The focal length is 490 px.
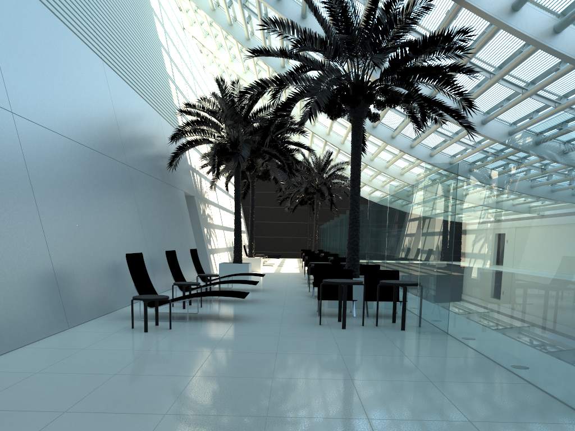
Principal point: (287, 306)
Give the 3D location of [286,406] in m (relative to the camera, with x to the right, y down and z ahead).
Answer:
(-0.01, 0.86, 4.22)

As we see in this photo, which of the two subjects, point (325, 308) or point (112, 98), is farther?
point (112, 98)

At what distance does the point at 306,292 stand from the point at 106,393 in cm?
955

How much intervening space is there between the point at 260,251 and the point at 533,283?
36.8 meters

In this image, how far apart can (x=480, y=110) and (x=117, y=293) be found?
42.5 feet

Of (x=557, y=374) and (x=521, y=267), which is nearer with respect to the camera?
(x=557, y=374)

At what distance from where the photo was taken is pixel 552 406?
14.3 feet

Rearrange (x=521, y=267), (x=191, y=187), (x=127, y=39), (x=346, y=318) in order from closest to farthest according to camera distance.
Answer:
(x=521, y=267) < (x=346, y=318) < (x=127, y=39) < (x=191, y=187)

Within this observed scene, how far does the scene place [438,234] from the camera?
7.60m

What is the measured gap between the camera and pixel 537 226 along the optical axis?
5.00m

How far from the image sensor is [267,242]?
135ft

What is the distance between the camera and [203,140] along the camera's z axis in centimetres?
1586

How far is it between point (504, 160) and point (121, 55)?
467 inches

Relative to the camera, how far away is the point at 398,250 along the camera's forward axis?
1046cm

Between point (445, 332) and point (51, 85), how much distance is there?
8040 mm

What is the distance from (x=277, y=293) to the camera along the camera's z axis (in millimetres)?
13406

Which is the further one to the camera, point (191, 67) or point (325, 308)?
point (191, 67)

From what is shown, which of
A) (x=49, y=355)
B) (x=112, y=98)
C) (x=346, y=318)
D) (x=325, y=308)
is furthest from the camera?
(x=112, y=98)

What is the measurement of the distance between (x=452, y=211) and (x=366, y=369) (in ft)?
11.2

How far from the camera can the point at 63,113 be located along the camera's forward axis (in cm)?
895

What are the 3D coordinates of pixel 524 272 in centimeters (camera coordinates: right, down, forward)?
(254, -37, 525)

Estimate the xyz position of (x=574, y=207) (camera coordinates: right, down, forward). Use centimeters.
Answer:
(254, -88, 435)

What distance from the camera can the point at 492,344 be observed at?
19.9 ft
